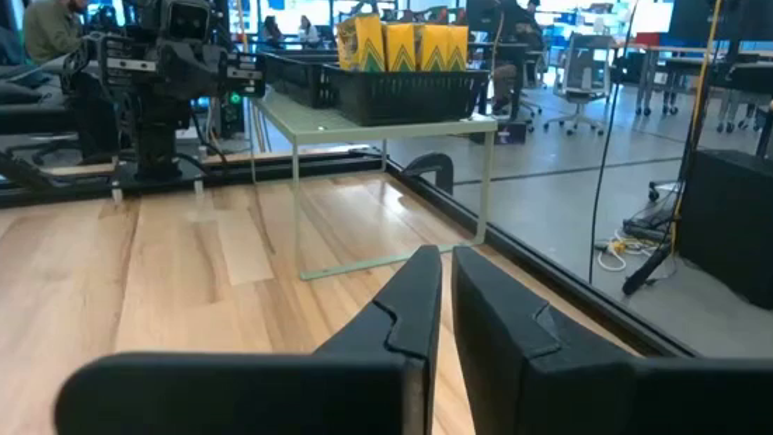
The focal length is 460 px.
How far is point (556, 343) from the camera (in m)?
0.06
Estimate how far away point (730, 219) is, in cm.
207.0
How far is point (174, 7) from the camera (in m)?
0.52
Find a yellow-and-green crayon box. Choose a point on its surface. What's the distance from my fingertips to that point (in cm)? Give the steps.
Where the fingertips would meet: pixel (453, 263), depth: about 10.9 cm
Yellow-and-green crayon box: pixel (458, 41), depth: about 47.7 cm
Forward = object depth - fingertip depth = 47.7 - 10.9 = 36.8 cm
Right of the fingertips: about 4.1 cm
Down from the fingertips: about -17.0 cm
Total distance = sqrt(forward^2 + right^2 + down^2) = sqrt(36.8^2 + 4.1^2 + (-17.0)^2) = 40.7 cm
